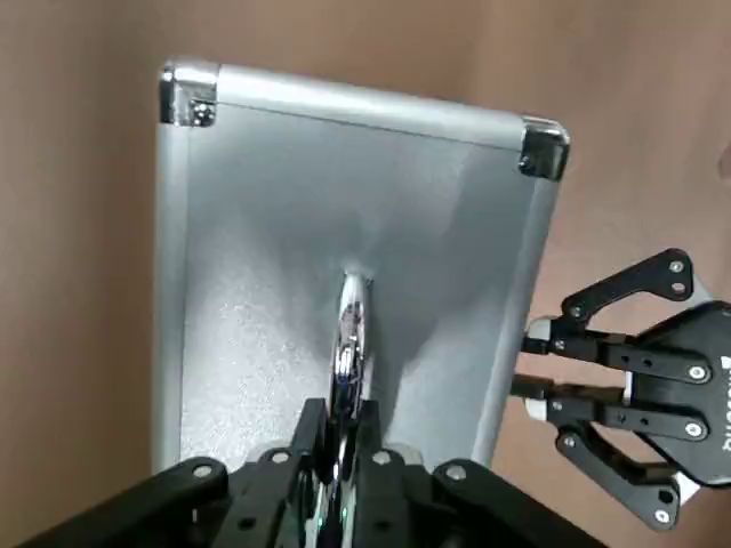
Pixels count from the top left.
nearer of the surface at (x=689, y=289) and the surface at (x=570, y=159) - The surface at (x=689, y=289).
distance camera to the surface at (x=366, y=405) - 142mm.
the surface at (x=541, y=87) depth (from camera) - 322mm.
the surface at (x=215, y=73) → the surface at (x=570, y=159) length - 287mm.
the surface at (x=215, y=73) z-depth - 141mm.
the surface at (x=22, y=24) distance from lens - 265mm.
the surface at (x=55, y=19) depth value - 267mm.
